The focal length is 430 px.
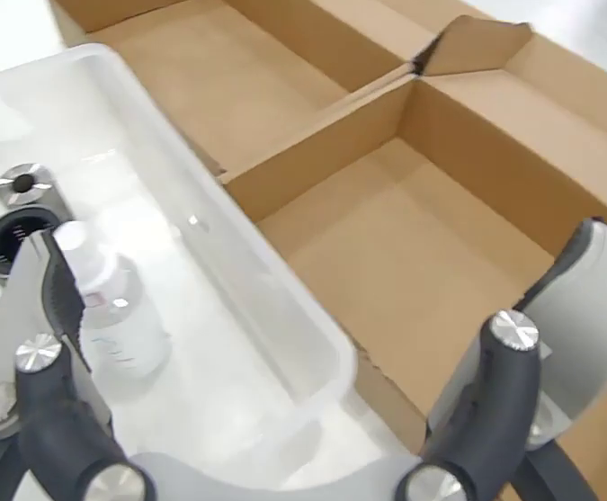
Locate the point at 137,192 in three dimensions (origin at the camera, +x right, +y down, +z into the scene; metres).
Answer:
(-0.142, -0.048, 0.355)

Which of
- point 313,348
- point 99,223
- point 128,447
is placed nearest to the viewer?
point 313,348

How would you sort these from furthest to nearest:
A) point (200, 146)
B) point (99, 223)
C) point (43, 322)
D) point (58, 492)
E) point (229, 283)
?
point (200, 146) > point (99, 223) > point (229, 283) > point (43, 322) > point (58, 492)

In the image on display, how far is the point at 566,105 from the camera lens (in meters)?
0.461

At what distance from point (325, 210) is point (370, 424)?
0.164 m

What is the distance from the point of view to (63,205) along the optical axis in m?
0.316

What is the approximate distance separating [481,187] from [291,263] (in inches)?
7.20

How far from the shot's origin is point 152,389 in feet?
0.916

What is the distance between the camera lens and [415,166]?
39.2cm

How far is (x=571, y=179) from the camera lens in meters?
0.314

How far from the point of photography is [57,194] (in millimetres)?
302

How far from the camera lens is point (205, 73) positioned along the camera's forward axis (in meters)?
0.435

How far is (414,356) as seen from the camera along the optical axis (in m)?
0.302

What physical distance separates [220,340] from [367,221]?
0.487 feet

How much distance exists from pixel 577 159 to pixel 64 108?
41.8cm

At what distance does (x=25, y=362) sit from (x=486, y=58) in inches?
18.94

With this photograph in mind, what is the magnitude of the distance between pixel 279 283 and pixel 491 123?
233mm

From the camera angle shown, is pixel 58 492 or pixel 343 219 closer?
pixel 58 492

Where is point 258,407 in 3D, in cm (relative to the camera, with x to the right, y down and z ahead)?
(-3.0, 9.8, 28.0)

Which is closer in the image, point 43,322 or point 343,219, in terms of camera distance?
point 43,322

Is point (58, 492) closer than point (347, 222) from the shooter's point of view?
Yes

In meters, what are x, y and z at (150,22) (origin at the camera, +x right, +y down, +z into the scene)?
(-0.183, -0.269, 0.475)

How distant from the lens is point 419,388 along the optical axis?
0.955ft
